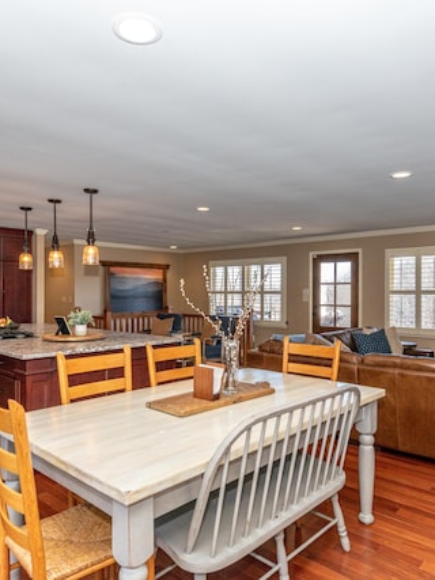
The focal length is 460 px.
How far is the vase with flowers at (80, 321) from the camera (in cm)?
436.3
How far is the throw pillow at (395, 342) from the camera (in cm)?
568.4
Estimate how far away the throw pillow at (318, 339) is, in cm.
493.8
